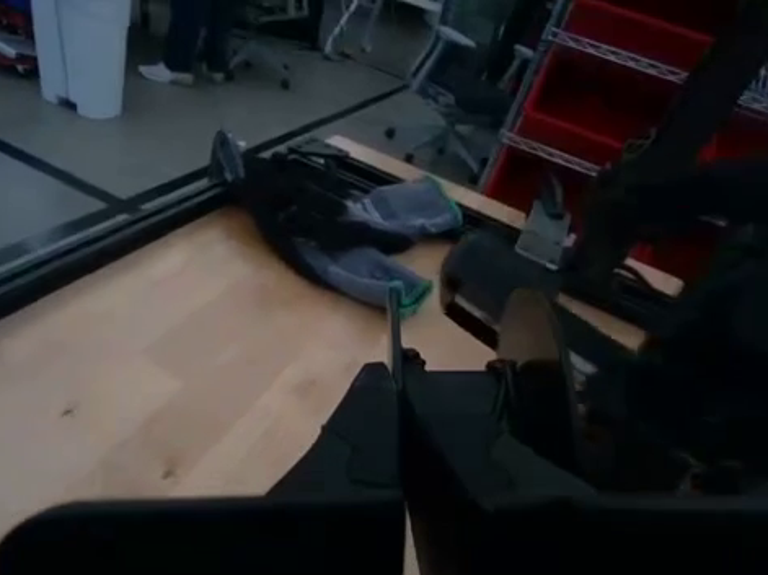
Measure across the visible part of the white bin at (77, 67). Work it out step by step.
Real size ≈ 35.7 cm
Edges: (39, 59), (124, 59)
Size in pixels = 124 - 39 = 85 px
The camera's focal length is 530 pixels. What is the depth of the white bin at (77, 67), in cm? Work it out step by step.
Distance = focal length · real size / size in pixels = 530 · 35.7 / 85 = 222.6 cm
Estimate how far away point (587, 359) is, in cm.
16.5
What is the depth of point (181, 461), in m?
0.296
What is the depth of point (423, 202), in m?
0.574
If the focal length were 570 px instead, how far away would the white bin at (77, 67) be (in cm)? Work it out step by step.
Distance = focal length · real size / size in pixels = 570 · 35.7 / 85 = 239.4 cm
